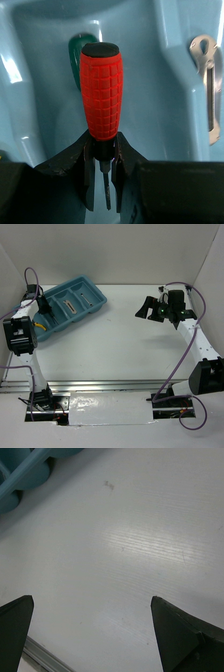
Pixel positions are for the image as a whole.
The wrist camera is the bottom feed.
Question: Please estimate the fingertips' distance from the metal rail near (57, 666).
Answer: From the fingertips, the distance to the metal rail near (57, 666) comes to 39.7 cm.

